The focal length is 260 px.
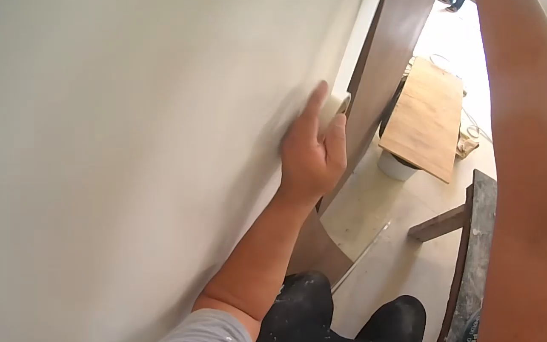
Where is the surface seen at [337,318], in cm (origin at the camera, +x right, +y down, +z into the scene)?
(21.9, 53.2, 81.5)

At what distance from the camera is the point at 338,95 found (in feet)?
1.030

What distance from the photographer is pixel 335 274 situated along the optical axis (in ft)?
2.983

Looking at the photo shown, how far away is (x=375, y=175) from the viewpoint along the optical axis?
1.111m

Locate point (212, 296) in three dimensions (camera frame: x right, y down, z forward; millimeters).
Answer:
(-93, 176, 337)

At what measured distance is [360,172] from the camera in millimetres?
1132

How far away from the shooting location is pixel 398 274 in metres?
0.892

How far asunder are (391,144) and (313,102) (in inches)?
20.82

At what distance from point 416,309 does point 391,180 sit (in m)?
0.667

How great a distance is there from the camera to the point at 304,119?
0.300 meters

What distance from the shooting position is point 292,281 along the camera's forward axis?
66.0 centimetres

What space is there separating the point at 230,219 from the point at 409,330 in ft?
1.698

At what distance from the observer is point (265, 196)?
406 millimetres

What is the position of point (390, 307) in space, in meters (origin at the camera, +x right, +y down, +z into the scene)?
(0.302, 0.357, 0.568)

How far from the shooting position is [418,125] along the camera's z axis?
2.448 feet
